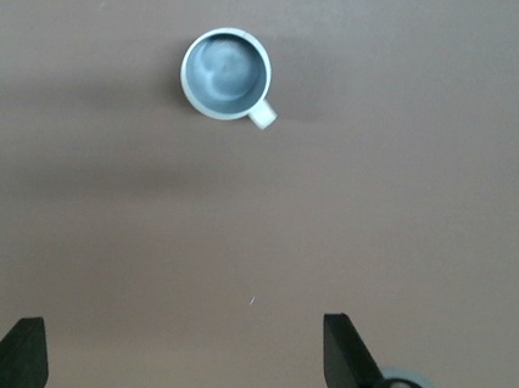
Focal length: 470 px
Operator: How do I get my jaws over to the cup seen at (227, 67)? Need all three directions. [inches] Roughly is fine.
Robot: It needs 1 inch to the right, 4 inches up and 15 inches forward.
